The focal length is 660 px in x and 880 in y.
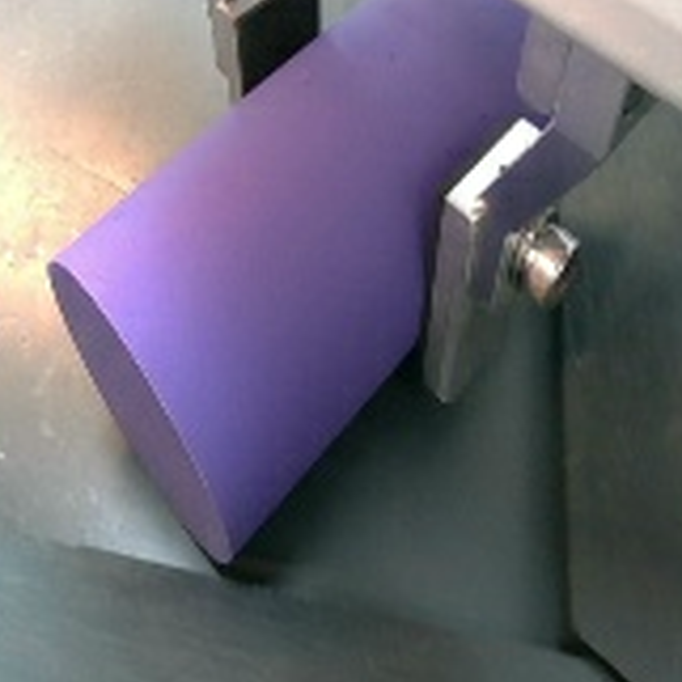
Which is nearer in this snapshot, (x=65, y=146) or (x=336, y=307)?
(x=336, y=307)

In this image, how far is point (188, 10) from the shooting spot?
0.646 ft

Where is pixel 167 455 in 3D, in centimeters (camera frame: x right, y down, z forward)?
(-3.2, 1.6, 12.1)

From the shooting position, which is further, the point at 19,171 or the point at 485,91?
the point at 19,171

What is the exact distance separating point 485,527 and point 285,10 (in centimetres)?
9.5

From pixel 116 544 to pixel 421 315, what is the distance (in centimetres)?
7.1

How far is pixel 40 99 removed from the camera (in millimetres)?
180

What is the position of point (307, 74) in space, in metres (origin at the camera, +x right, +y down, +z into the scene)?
(-0.007, -0.040, 0.135)

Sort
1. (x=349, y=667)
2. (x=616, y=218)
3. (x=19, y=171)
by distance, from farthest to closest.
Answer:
(x=19, y=171), (x=616, y=218), (x=349, y=667)

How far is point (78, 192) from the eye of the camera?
167mm

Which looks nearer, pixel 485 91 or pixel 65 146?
pixel 485 91

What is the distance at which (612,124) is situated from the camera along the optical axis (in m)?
0.104

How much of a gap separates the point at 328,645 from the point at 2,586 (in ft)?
0.178

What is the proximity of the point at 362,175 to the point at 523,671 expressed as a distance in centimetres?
7.2

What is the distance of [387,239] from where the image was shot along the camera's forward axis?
126 millimetres

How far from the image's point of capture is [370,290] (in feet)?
0.410

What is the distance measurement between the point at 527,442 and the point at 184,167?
0.084 meters

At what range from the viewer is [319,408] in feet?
0.405

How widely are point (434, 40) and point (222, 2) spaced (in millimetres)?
46

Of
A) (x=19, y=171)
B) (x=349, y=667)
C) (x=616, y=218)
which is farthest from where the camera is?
(x=19, y=171)

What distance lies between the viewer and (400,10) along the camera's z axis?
0.144 m

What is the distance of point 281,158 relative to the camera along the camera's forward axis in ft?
0.403

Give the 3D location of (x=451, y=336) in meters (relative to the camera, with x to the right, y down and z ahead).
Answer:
(0.022, -0.001, 0.132)
